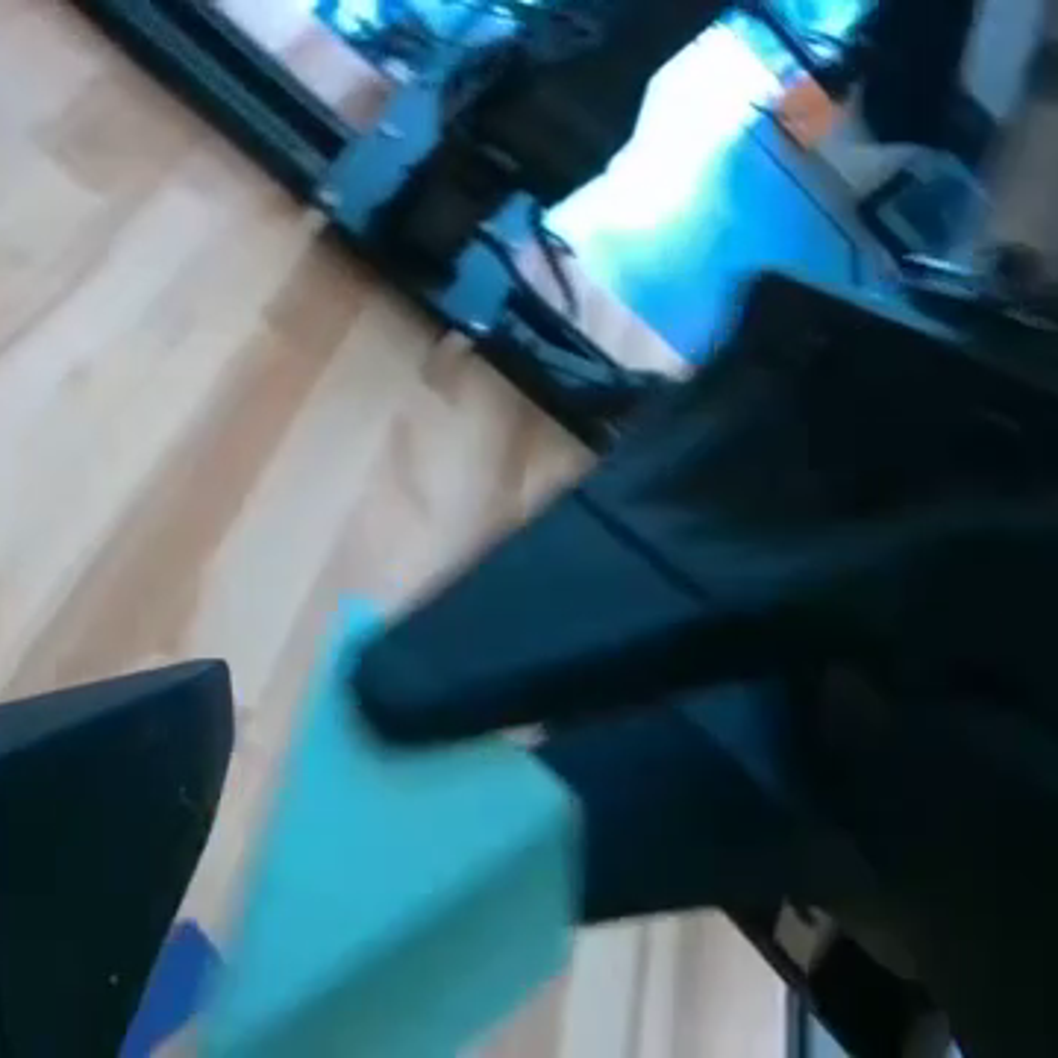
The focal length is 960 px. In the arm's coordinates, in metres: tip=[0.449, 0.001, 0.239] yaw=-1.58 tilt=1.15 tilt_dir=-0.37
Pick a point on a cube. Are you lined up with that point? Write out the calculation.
Cube: at (371, 856)
Where the gripper would land if it went straight down: (529, 705)
Error right in the picture ≈ -0.018 m
Error up in the picture ≈ -0.020 m
Picture right, in the arm's axes = (cos(yaw), sin(yaw)) = (cos(-1.58), sin(-1.58)) = (-0.009, -1.000)
Picture up, in the arm's axes = (-sin(yaw), cos(yaw)) = (1.000, -0.009)
Move = error right × picture right + error up × picture up = -0.018 × (-0.009, -1.000) + (-0.020) × (1.000, -0.009) = (-0.020, 0.018) m
Goal = tip + move = (0.449, 0.001) + (-0.020, 0.018) = (0.429, 0.019) m
Distance to move = √((-0.020)² + 0.018²) = 0.027 m
Lined up (within 0.02 m)? 0.027 ≥ 0.02, so no
